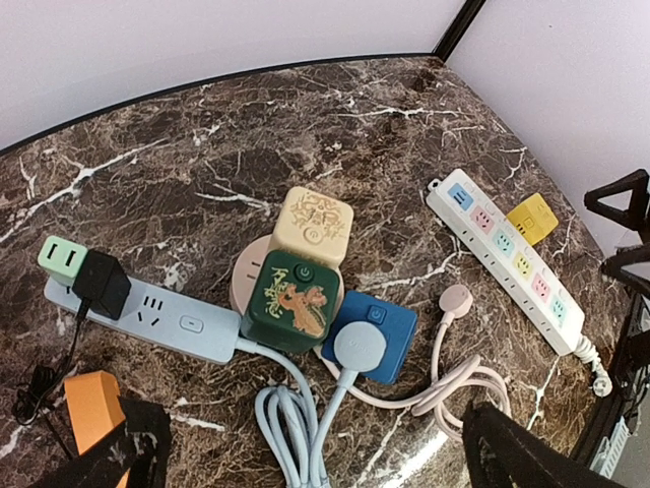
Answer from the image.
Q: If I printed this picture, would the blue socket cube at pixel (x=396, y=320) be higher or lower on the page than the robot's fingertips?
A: higher
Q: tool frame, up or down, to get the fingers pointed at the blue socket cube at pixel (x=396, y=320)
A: down
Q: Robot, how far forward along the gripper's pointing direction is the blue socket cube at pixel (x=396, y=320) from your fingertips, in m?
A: 0.147 m
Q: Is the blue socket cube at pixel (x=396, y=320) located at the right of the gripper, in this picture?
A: yes
